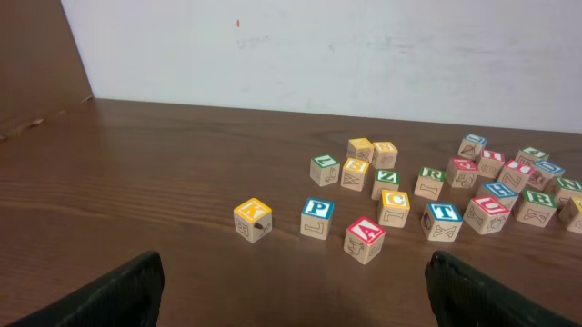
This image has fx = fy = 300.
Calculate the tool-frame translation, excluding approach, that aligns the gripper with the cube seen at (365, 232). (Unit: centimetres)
right 7.2, down 11.8
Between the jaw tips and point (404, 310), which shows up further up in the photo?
the jaw tips
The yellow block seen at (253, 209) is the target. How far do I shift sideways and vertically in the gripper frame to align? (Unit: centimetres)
left 4.2, down 11.1
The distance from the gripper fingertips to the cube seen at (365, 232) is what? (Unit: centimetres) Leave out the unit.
21.3
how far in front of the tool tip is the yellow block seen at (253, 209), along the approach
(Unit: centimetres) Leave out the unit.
19.2
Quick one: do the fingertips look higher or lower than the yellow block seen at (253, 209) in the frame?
lower
